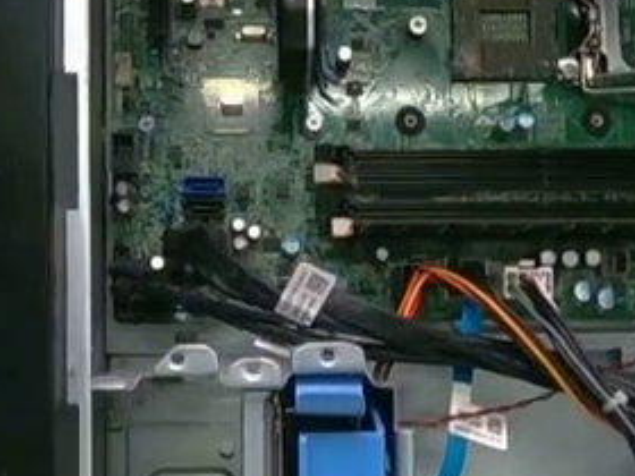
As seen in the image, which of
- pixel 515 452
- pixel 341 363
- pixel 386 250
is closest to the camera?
pixel 341 363

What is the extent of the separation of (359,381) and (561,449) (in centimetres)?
19.1

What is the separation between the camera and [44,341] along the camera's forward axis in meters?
0.198

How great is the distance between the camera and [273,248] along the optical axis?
361 millimetres

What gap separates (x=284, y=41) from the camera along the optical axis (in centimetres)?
30.4

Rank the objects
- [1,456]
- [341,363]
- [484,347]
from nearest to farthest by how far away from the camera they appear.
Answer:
1. [1,456]
2. [341,363]
3. [484,347]

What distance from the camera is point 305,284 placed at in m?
0.289

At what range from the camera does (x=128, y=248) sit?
0.356m

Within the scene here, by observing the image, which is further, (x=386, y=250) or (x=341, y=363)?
(x=386, y=250)

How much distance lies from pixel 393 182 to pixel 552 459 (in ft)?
0.443

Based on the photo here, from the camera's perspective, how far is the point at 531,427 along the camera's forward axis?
37.7 centimetres

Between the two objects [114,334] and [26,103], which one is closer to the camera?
[26,103]

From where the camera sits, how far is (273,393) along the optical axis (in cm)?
22.3

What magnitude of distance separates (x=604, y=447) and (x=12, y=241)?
0.900ft

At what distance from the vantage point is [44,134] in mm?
203

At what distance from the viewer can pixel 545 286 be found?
34.1cm

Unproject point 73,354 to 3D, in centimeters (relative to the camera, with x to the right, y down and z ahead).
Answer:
(-5.6, 2.7, 20.4)

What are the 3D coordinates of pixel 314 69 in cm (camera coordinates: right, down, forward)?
(-0.2, -6.4, 35.4)

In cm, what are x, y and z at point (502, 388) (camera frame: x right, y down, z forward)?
(6.6, 5.5, 32.4)

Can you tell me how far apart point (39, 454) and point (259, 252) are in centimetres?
17.5

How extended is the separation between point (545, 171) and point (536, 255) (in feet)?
0.110

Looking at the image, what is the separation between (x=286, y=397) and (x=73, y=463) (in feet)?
0.180

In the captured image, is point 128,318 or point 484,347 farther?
point 128,318
